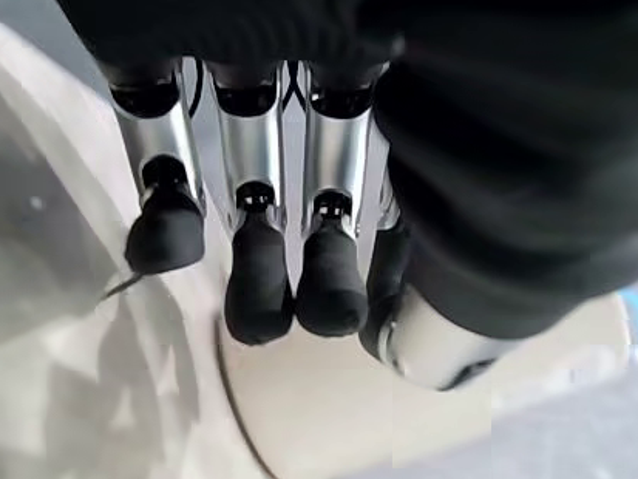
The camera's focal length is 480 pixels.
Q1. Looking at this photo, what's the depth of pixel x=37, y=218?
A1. Roughly 105 millimeters.

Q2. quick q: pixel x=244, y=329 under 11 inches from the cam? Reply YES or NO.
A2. YES

